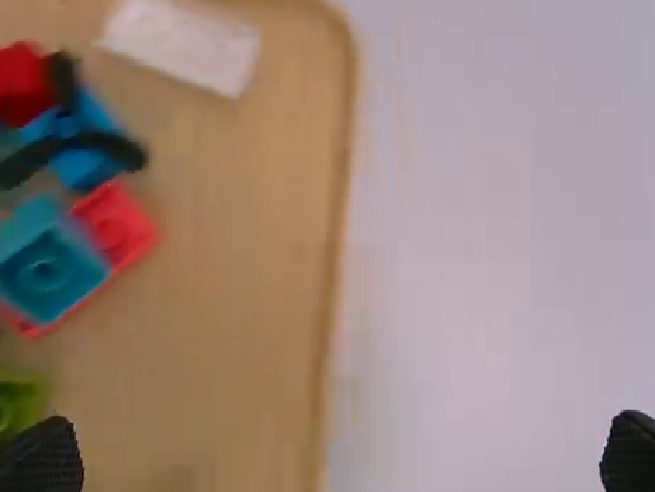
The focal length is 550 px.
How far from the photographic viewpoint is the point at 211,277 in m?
0.237

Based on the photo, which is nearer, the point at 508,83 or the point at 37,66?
the point at 37,66

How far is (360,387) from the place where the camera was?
23.4 centimetres

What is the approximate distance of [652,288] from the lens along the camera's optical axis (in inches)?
9.49

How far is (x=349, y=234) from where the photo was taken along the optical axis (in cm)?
24.3

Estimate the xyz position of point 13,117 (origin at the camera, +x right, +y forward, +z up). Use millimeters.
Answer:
(-127, 223, 52)

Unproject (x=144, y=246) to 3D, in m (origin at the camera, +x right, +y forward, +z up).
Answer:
(-0.076, 0.228, 0.000)

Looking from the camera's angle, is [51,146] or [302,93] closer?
[51,146]

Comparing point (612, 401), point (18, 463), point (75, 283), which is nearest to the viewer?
point (18, 463)

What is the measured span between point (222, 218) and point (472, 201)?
111 millimetres

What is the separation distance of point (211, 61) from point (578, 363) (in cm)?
20.7

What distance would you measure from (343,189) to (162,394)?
11.7cm

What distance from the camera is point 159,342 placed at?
0.233 meters

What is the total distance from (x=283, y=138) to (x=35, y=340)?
0.136 m

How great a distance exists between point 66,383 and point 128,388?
0.026 meters

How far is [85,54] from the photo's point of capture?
0.250 metres

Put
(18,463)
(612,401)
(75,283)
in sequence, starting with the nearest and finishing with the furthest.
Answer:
(18,463) < (75,283) < (612,401)

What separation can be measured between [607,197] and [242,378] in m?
0.182

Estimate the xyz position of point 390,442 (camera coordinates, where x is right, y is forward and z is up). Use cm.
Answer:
(2.7, 23.1, -8.3)

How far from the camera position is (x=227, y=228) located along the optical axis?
24.0cm

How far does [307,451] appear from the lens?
0.748ft

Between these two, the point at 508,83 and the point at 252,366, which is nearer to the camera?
the point at 252,366

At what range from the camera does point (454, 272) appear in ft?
0.791
